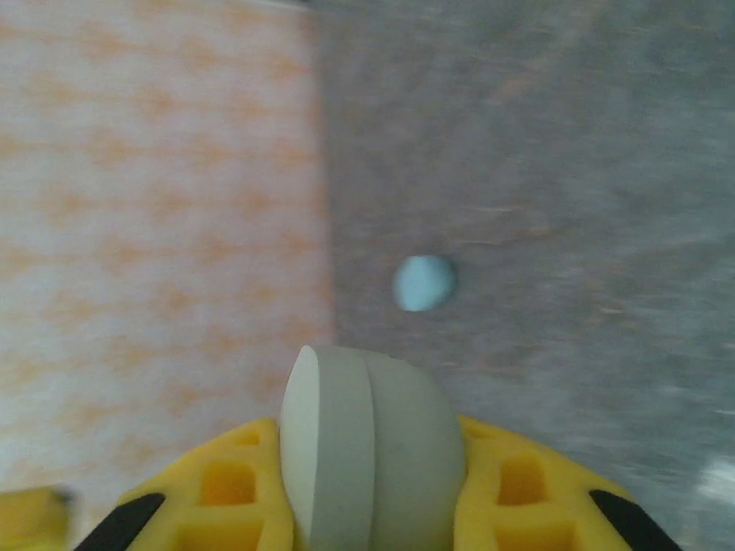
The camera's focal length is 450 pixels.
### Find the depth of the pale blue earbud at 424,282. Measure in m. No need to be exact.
0.38 meters.

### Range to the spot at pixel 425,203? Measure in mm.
417 millimeters.

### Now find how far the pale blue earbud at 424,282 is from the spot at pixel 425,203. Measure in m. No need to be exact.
0.08 meters.

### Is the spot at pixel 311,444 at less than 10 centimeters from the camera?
Yes.

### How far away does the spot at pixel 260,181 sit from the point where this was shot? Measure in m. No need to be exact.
0.70 meters.

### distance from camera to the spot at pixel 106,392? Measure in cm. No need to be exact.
61 centimeters.

